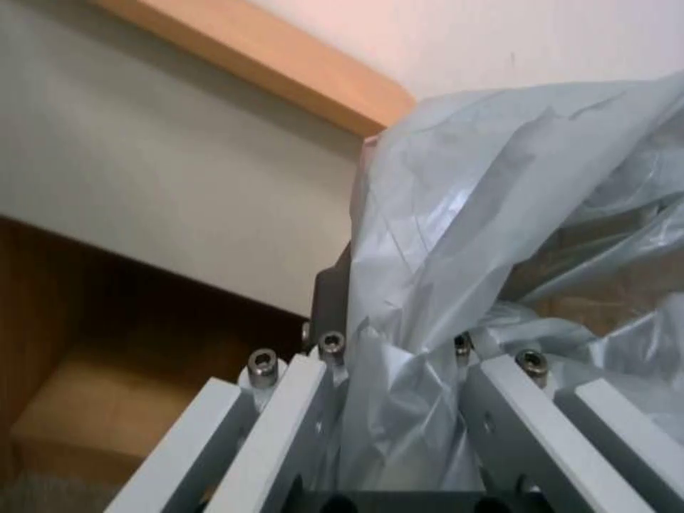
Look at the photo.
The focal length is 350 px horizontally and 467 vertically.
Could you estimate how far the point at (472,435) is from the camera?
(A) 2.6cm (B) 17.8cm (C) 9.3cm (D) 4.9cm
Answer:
C
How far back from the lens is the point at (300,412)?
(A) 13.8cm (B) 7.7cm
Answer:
B
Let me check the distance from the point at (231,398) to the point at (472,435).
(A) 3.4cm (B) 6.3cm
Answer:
B
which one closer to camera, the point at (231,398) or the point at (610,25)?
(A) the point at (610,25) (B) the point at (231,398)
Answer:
B
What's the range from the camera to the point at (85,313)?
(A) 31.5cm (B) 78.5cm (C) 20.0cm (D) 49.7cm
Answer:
D
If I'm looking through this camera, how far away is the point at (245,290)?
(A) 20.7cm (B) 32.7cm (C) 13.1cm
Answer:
B
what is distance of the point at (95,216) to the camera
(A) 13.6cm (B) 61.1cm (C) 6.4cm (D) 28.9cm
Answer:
D
